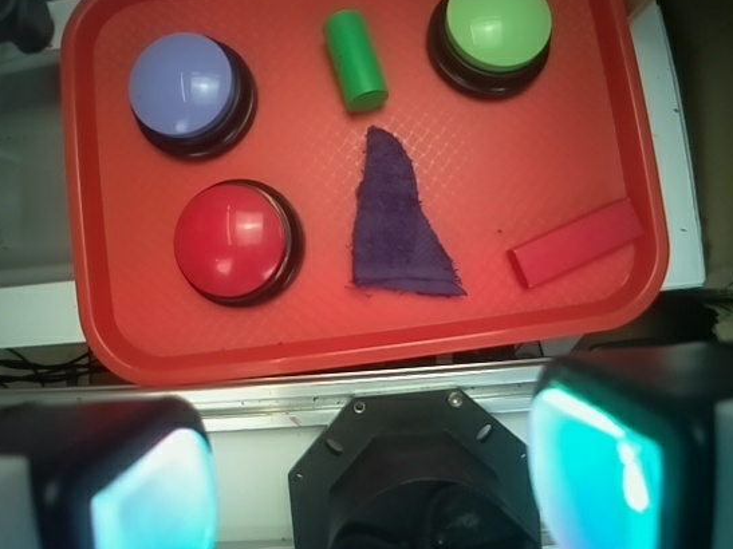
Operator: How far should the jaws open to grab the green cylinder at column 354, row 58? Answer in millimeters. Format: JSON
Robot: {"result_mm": 29}
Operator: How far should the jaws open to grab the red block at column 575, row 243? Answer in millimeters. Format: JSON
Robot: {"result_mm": 30}
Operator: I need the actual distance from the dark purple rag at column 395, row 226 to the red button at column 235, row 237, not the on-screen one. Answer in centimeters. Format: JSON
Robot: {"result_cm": 10.3}
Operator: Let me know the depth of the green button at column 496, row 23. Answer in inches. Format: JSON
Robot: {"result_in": 11.1}
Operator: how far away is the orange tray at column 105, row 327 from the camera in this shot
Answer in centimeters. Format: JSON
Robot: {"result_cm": 29.6}
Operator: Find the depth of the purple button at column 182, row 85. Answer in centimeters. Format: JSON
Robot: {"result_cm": 28.0}
